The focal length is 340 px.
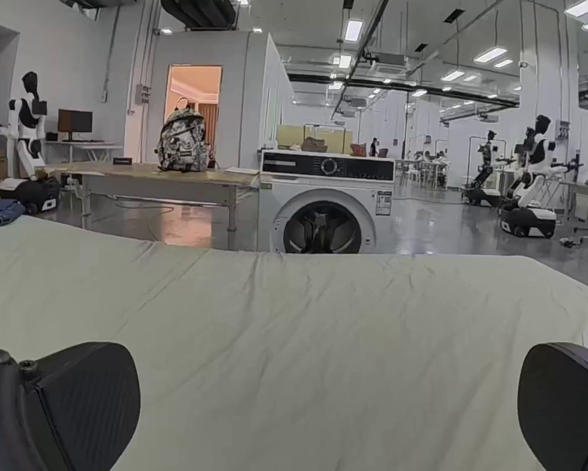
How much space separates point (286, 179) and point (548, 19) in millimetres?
7019

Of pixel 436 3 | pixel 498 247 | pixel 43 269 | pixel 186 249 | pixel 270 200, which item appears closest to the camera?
pixel 43 269

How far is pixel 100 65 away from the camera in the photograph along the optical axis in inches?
203.03

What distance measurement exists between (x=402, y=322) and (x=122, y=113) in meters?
6.293

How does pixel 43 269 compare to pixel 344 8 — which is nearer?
pixel 43 269

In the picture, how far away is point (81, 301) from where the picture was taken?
555 mm

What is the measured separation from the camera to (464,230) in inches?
161.60

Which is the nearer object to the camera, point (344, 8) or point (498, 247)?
point (498, 247)

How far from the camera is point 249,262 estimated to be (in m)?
0.871

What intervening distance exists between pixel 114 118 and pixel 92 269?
232.57 inches

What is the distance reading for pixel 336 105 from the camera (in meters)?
7.188

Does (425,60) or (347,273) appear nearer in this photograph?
(347,273)

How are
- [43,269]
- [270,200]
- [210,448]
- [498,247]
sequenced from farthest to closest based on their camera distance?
[498,247] > [270,200] > [43,269] > [210,448]

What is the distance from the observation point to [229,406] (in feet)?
1.226

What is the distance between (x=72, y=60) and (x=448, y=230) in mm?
6511

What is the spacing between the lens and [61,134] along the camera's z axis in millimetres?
4524

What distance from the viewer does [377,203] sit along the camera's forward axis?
1440 millimetres

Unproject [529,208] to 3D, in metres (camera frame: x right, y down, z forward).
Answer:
(2.868, -0.231, 3.478)

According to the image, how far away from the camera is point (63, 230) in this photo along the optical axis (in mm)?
940

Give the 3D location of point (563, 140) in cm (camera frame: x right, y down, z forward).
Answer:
(516.6, -163.9, 491.3)

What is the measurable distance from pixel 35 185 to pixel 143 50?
3.841m

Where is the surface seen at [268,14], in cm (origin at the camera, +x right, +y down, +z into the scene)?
(-75.6, -544.1, 718.9)

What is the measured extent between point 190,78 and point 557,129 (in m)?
7.420
